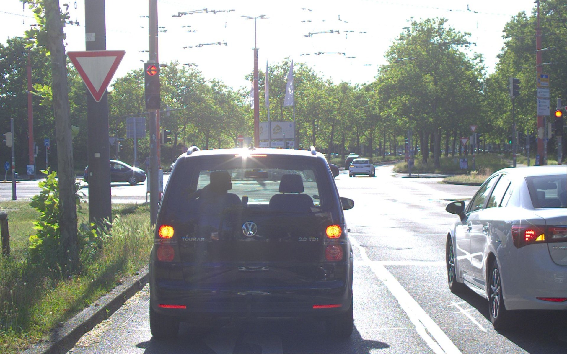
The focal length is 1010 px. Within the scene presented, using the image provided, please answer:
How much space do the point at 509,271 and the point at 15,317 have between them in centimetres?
427

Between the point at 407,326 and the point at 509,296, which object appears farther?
the point at 407,326

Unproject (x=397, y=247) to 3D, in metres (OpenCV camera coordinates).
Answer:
(2.05, 1.31, 18.00)

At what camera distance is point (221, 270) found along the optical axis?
8013mm

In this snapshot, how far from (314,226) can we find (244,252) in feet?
1.93

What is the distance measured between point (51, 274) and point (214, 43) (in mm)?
22773

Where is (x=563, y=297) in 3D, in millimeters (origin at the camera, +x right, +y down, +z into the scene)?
(2269, 991, 8129)

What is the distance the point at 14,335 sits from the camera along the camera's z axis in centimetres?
769

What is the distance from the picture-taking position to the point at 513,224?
8.91 metres

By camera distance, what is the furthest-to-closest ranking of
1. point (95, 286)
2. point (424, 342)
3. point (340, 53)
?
point (340, 53) → point (95, 286) → point (424, 342)

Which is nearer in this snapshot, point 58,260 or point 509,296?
point 509,296

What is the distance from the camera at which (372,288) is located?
1212cm

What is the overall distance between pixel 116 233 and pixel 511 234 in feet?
22.2

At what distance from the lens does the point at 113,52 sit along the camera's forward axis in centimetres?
1451

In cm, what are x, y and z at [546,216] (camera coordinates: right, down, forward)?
(224, 36, 856)

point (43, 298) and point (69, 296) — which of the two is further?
point (69, 296)

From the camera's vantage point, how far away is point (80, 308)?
9.30 m

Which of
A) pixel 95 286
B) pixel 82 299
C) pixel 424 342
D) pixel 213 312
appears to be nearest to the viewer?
pixel 213 312

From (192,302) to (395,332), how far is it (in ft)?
6.72

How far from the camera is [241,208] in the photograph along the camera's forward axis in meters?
9.75

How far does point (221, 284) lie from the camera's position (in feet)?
26.3

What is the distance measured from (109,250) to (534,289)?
23.3ft

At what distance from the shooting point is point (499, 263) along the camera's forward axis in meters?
9.38
